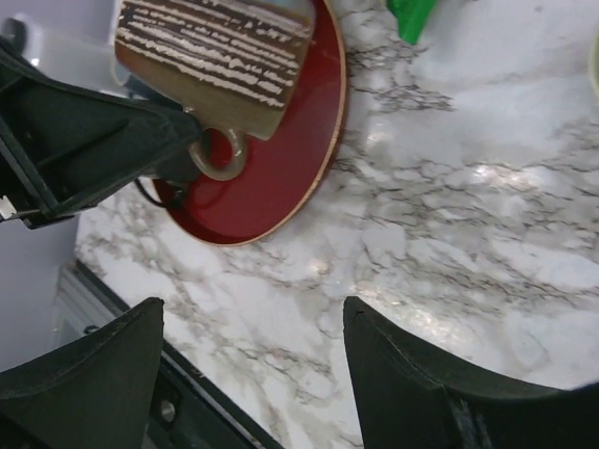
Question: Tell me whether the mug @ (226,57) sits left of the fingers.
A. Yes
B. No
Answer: A

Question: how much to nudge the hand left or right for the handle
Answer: Left: 0.3 inches

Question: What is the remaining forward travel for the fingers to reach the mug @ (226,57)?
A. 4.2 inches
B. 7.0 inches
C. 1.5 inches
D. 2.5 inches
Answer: A

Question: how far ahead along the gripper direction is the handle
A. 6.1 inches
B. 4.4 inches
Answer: B

